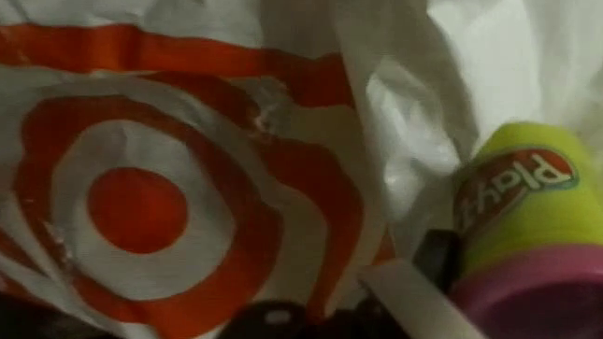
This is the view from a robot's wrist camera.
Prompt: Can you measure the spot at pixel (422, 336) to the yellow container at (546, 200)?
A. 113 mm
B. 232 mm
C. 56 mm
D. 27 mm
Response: C

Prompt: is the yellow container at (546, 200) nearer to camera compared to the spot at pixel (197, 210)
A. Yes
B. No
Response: A

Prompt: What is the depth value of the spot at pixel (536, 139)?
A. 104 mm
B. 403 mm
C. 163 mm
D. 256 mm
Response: C

